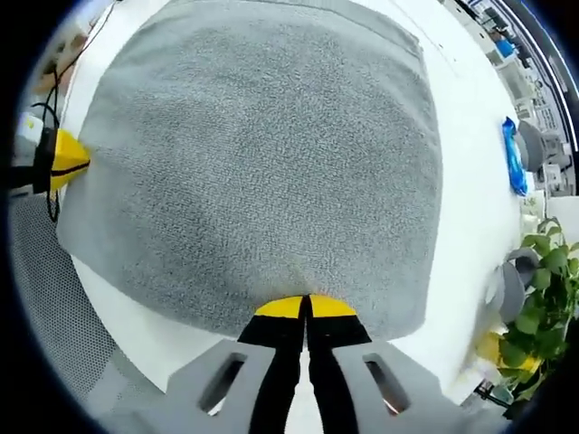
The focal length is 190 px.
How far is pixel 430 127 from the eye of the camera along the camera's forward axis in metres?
0.14

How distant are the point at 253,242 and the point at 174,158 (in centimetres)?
7.8

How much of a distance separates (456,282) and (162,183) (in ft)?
0.98

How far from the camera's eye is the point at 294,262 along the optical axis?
0.12 meters

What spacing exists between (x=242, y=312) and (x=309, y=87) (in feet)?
0.55

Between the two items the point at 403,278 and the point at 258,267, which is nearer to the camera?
the point at 258,267

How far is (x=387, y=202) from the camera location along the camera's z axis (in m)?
0.13

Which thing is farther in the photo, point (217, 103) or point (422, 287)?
point (422, 287)

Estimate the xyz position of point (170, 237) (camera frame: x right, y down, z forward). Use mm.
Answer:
(-83, 17, 102)

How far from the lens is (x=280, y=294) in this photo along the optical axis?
4.52 inches

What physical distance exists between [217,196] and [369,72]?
0.16 m

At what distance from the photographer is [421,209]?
13.8cm

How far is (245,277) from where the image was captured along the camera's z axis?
110 mm

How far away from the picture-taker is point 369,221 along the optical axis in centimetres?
12.6

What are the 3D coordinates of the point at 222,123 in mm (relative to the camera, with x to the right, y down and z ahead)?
(-51, -58, 110)

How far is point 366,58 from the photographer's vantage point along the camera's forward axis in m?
0.13

